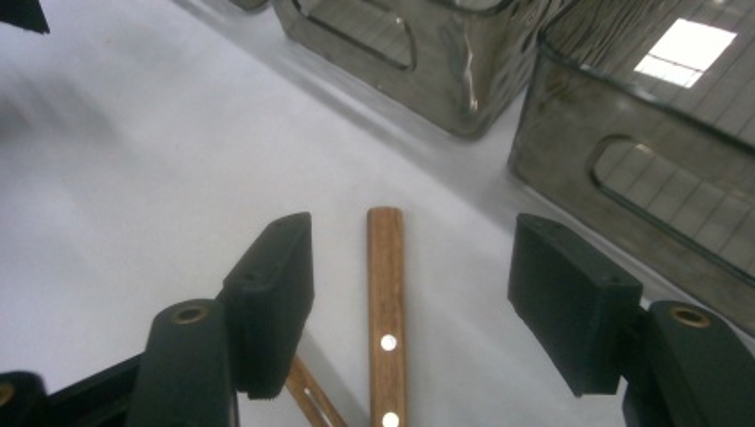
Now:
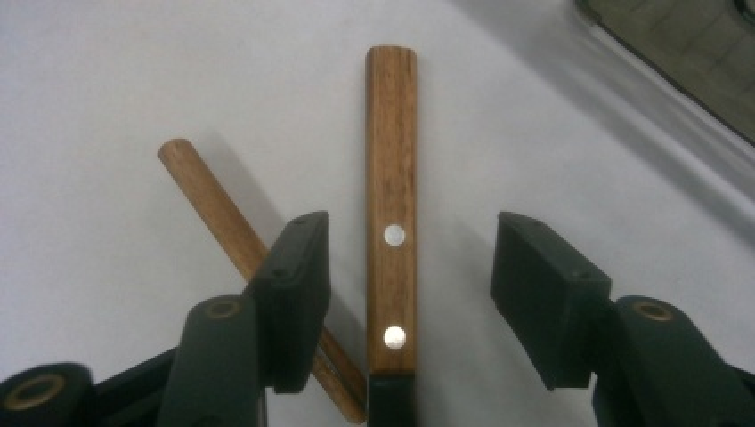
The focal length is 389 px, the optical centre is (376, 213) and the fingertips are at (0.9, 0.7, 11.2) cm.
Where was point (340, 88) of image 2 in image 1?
[349, 235]
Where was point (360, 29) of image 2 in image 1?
[363, 193]
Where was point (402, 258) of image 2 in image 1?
[394, 360]
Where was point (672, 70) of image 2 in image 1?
[581, 214]
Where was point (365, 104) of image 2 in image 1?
[366, 248]
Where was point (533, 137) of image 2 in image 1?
[489, 264]
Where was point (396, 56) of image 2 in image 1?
[387, 213]
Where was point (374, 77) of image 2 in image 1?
[372, 230]
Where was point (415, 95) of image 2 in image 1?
[402, 240]
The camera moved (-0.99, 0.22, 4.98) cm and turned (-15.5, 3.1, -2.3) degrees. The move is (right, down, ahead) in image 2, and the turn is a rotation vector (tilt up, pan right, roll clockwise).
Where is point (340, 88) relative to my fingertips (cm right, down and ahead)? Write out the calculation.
In image 1: (349, 235)
Lens distortion: small
With the camera's turn undone = (349, 235) rotated by (15.5, -3.1, 2.3) degrees = (328, 127)
Parallax in y = 127 - 88 = 39 px
Pixels from centre = 127 - 213 = -86 px
Depth = (focal length × move down - pixels from centre × move ahead) / parallax = (389 × 0.22 - (-86) × 4.98) / 39 = (85.58 - (-428.28)) / 39 = 513.86 / 39 = 13.2 cm
Right of the camera = (x - centre x) × depth / focal length = (340 - 376) × 13.2 / 389 = -1.2 cm
Down from the camera = (y - centre y) × depth / focal length = (88 - 213) × 13.2 / 389 = -4.2 cm
Offset = (right, down, depth) - fingertips = (-1.2, -4.2, 13.2) - (0.9, 0.7, 11.2) = (-2.1, -4.9, 2.0) cm
Would closing now pinch that exact spot? no
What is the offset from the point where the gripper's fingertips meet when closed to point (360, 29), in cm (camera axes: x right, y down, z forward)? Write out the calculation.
In image 1: (363, 193)
Lens distortion: small
With the camera's turn undone = (363, 193) rotated by (15.5, -3.1, 2.3) degrees = (344, 82)
Parallax in y = 82 - 29 = 53 px
Pixels from centre = 82 - 213 = -131 px
Depth = (focal length × move down - pixels from centre × move ahead) / parallax = (389 × 0.22 - (-131) × 4.98) / 53 = (85.58 - (-652.38)) / 53 = 737.96 / 53 = 13.9 cm
Right of the camera = (x - centre x) × depth / focal length = (360 - 376) × 13.9 / 389 = -0.6 cm
Down from the camera = (y - centre y) × depth / focal length = (29 - 213) × 13.9 / 389 = -6.6 cm
Offset = (right, down, depth) - fingertips = (-0.6, -6.6, 13.9) - (0.9, 0.7, 11.2) = (-1.5, -7.3, 2.7) cm
Would closing now pinch that exact spot? no
